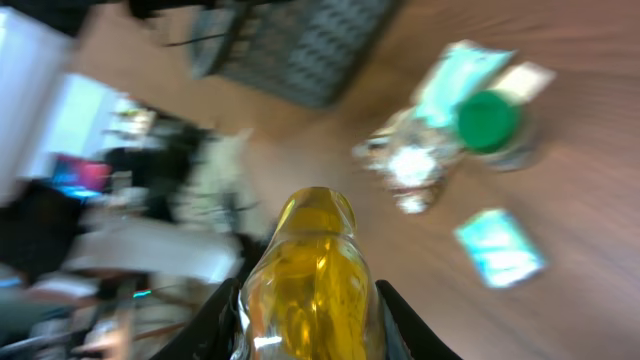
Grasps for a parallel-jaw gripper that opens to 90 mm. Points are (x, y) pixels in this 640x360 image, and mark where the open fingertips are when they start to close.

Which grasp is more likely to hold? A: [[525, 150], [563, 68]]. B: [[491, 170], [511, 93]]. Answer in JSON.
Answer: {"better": "B", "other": "slips"}

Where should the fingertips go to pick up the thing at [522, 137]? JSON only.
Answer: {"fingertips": [[463, 158], [529, 100]]}

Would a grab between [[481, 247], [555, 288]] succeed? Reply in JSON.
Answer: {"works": false, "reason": "finger_hits_object"}

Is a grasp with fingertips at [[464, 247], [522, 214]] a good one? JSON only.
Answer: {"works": true}

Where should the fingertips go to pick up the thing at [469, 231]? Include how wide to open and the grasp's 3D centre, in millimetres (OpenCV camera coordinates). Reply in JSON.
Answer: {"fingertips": [[476, 267], [535, 232]], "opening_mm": 73, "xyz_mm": [204, 78, 351]}

